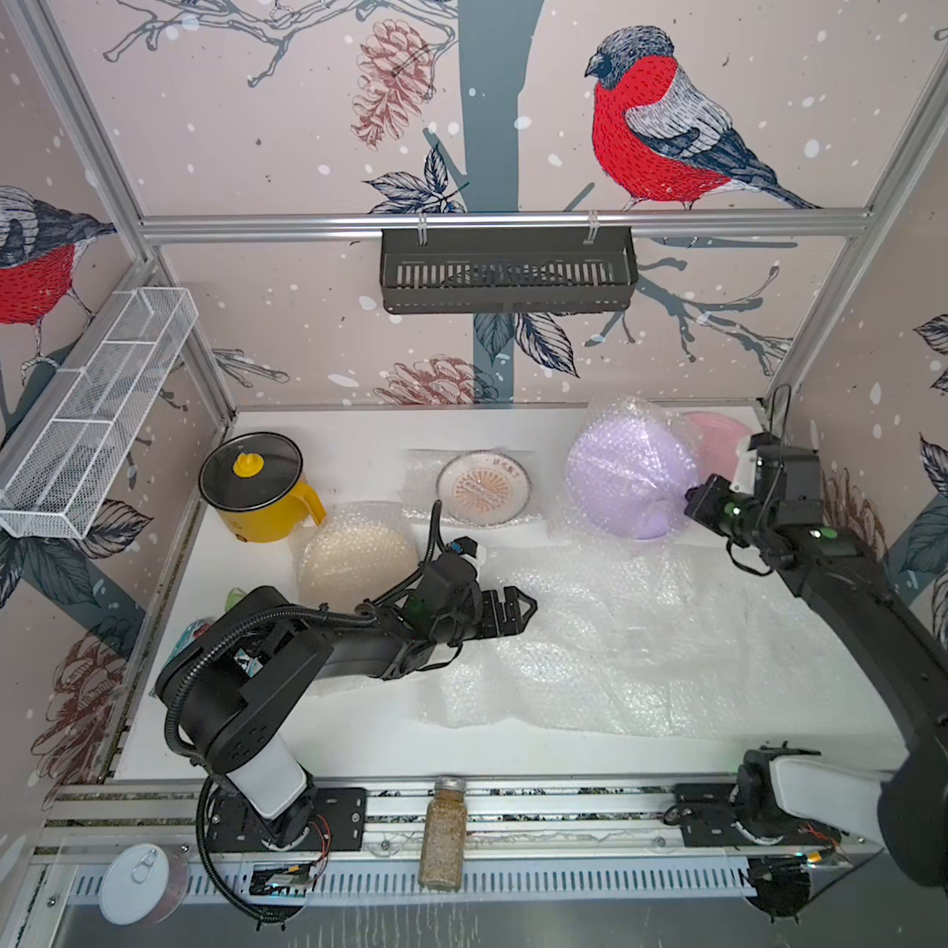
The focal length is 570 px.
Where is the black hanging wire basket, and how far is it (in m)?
(442, 272), 1.082 m
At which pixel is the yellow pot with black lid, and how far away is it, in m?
(252, 479), 0.953 m
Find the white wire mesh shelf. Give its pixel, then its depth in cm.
(60, 491), 70.7 cm
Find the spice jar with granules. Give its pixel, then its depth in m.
(445, 820), 0.705 m
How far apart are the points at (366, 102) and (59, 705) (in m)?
0.950
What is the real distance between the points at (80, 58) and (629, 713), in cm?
118.6
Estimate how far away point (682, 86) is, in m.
0.827
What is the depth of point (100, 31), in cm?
76.0
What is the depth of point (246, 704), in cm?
46.0
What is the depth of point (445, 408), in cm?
128.8
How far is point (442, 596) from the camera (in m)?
0.708
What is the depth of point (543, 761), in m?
0.799
